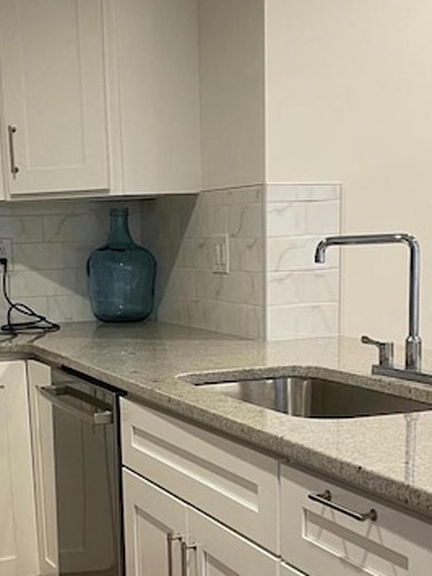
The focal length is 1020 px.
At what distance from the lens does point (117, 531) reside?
253 cm

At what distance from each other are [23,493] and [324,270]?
1207 millimetres

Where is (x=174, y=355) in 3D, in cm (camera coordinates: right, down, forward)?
(-11, 18, 277)

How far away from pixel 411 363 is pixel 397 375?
42 millimetres

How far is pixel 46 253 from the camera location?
3809mm

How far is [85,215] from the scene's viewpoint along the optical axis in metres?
3.86

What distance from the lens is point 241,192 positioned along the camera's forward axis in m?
3.15

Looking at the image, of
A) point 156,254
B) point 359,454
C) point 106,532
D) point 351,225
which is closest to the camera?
point 359,454

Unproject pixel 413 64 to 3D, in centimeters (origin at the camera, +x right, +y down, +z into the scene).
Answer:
(58, -65, 318)

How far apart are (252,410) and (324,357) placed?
758mm

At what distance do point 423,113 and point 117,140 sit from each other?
3.08 feet

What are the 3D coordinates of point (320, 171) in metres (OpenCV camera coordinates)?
(0.30, -0.33, 3.07)

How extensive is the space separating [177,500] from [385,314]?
1.22 m

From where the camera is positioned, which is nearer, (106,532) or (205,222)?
(106,532)

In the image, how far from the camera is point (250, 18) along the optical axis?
10.0ft

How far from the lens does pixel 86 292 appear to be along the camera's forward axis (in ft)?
12.7

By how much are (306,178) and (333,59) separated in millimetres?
341

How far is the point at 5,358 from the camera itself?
324 centimetres

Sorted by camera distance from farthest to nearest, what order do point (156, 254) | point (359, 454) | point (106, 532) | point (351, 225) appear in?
1. point (156, 254)
2. point (351, 225)
3. point (106, 532)
4. point (359, 454)

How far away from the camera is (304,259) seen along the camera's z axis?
3.08 meters

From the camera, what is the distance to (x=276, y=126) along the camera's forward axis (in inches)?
118
